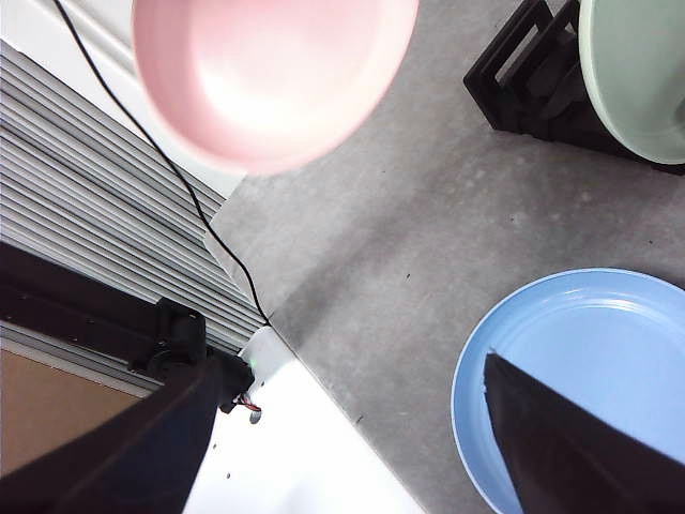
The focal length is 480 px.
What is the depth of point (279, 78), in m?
0.320
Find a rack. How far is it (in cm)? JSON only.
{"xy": [535, 75], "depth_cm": 50.0}
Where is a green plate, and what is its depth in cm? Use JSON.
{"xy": [637, 75], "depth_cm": 34.6}
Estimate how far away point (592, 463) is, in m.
0.075
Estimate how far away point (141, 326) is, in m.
0.490
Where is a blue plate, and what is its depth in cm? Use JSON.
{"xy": [578, 375], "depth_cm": 36.1}
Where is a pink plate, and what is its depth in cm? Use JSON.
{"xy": [269, 75], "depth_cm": 32.1}
